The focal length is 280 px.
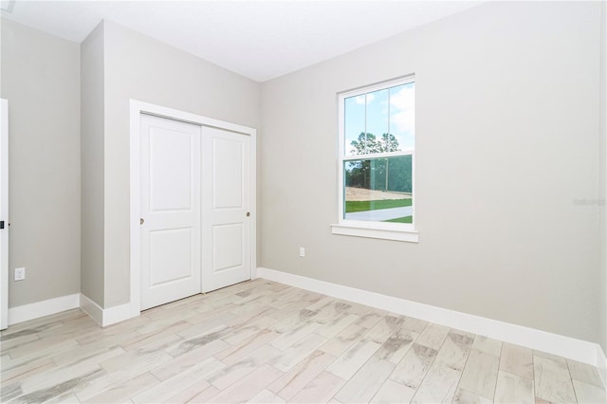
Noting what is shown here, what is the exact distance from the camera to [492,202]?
7.97 feet

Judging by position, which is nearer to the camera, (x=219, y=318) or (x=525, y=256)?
(x=525, y=256)

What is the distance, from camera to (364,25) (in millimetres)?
2781

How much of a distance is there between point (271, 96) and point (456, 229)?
2942 millimetres

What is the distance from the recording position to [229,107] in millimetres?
3754

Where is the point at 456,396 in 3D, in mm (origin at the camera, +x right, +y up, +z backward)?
(921, -1171, -1712)

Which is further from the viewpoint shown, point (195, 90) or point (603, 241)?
point (195, 90)

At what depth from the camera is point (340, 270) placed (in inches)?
133

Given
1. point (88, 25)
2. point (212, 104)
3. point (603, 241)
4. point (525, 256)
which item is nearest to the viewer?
point (603, 241)

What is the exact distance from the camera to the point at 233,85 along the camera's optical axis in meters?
3.81

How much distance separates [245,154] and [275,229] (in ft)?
3.77

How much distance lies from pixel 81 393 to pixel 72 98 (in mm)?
2857

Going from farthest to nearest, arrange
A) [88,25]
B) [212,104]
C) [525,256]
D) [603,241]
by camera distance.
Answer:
[212,104]
[88,25]
[525,256]
[603,241]

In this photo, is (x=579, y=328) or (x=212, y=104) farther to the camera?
(x=212, y=104)

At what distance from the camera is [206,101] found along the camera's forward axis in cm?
349

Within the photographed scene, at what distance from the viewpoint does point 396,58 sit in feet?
9.62

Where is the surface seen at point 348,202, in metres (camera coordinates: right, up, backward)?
(0.55, -0.01, -3.45)

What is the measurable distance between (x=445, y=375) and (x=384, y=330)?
0.68 meters

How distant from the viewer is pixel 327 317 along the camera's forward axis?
285 cm

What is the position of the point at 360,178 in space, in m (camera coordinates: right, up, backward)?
(0.67, 0.27, -3.34)

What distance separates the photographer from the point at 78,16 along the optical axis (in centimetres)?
263

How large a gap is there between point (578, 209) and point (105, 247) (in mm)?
3972

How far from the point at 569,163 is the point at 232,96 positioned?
11.7ft
